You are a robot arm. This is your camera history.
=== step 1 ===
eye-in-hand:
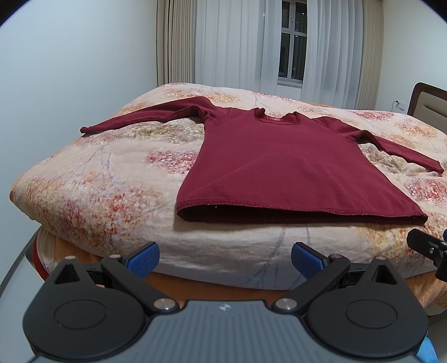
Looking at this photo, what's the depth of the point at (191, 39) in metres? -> 2.16 m
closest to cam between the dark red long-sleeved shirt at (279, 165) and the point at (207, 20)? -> The dark red long-sleeved shirt at (279, 165)
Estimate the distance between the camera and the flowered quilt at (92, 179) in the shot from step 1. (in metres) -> 0.28 m
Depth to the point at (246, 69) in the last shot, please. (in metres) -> 2.39 m
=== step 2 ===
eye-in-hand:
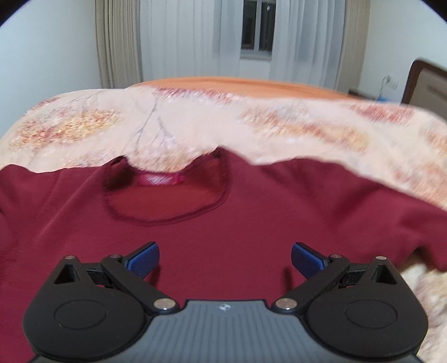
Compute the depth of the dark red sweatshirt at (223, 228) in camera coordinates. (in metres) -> 0.19 m
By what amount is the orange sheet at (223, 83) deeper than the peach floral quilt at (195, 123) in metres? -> 0.68 m
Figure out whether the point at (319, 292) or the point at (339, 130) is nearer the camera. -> The point at (319, 292)
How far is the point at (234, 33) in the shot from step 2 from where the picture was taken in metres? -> 1.74 m
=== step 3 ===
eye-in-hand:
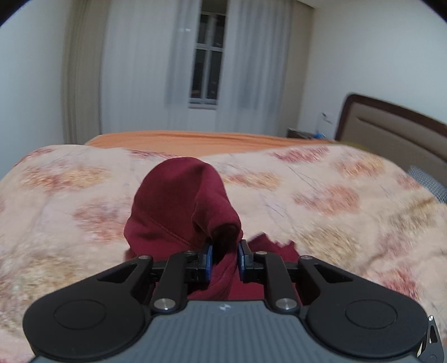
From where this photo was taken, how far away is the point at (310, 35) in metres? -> 2.11 m
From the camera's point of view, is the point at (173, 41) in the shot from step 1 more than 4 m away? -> No
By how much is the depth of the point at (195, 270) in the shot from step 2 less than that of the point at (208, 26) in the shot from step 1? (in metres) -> 1.91 m
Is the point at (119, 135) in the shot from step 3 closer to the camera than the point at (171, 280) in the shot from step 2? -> No
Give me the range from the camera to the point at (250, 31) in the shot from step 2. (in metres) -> 2.28 m
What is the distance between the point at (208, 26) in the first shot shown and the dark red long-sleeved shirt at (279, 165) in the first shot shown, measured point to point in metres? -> 2.80 m
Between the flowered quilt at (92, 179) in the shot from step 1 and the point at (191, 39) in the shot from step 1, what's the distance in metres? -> 2.76 m
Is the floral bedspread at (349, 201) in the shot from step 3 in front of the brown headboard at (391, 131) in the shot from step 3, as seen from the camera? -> Yes
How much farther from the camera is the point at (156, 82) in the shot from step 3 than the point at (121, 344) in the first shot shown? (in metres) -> 2.07 m
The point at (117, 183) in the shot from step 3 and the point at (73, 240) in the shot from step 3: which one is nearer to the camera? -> The point at (73, 240) in the shot from step 3
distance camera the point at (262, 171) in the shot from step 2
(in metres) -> 0.25 m
